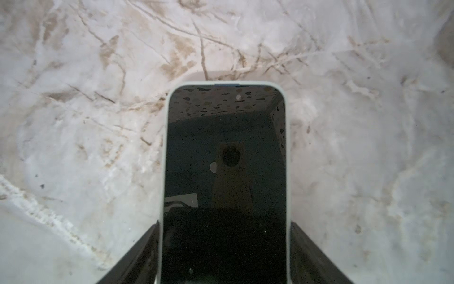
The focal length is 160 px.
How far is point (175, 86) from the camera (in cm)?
10.2
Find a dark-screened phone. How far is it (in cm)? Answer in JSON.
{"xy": [226, 160], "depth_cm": 9.4}
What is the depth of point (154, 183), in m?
0.103
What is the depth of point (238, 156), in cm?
9.4
